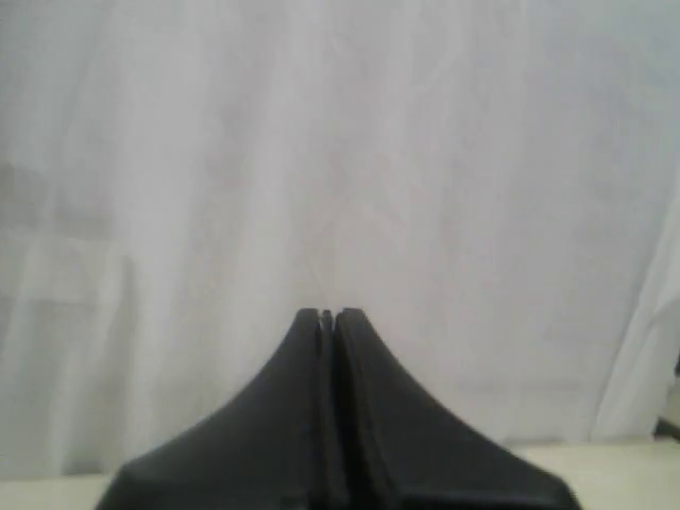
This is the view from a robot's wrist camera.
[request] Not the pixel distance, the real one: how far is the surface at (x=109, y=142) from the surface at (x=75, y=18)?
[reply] 121 mm.
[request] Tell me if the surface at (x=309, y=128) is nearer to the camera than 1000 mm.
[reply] Yes.
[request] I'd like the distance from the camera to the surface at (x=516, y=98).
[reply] 711 mm.
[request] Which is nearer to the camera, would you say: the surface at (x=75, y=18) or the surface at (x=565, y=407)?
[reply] The surface at (x=75, y=18).
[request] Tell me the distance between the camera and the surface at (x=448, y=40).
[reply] 657 mm.
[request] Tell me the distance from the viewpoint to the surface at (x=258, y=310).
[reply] 646 mm.
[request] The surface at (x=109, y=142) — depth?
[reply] 547 mm.
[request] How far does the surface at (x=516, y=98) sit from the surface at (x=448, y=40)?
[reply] 130 mm.
